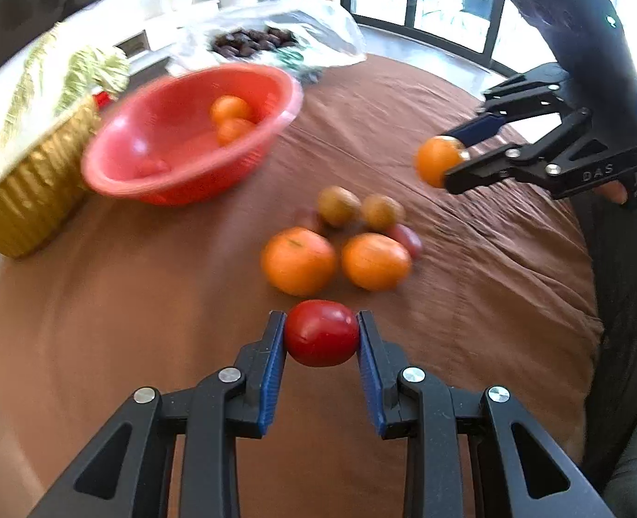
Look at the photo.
Does the camera see the red tomato from a shorter distance than point (101,393)? (Y/N) -> Y
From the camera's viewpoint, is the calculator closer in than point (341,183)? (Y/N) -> Not in frame
